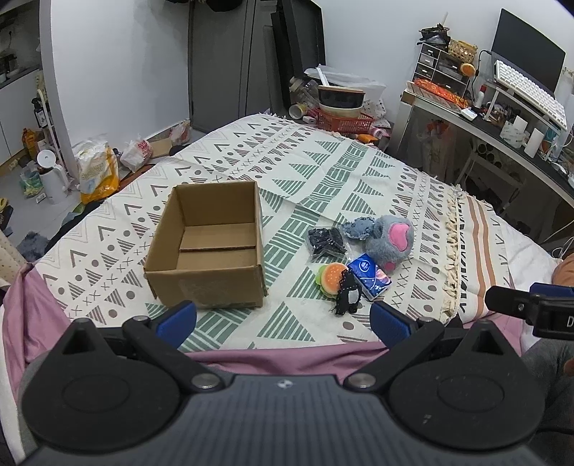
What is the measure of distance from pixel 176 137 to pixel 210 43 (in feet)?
2.137

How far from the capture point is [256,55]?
3.990 feet

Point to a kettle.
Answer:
[53,179]

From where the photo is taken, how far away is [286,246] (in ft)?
1.575

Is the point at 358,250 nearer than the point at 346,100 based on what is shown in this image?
Yes

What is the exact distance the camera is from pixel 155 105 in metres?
1.393

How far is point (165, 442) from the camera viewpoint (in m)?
0.037

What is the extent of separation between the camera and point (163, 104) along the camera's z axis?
56.73 inches

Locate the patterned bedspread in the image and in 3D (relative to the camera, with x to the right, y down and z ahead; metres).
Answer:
(323,161), at (0.105, -0.209, 0.698)

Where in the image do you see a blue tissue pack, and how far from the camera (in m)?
[370, 275], 0.422 m

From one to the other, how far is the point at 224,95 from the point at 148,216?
1.307 meters

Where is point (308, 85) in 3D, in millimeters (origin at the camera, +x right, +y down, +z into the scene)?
(92, -581, 894)

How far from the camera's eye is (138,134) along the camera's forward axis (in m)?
1.383

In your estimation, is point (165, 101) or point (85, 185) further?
point (165, 101)

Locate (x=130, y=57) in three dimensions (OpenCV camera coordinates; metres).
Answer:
(-0.848, -1.004, 1.035)

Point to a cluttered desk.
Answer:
(502, 118)

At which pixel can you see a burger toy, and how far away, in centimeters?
[331, 277], 40.1 centimeters

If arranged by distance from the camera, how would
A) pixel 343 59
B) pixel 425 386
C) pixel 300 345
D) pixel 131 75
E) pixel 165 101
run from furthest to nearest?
pixel 165 101 > pixel 131 75 > pixel 343 59 > pixel 300 345 > pixel 425 386

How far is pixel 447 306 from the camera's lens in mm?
403

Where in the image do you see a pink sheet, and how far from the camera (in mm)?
[287,358], 323 mm

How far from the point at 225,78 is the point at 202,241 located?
1.378m

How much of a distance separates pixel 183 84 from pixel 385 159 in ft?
4.867

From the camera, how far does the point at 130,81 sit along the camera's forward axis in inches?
44.57
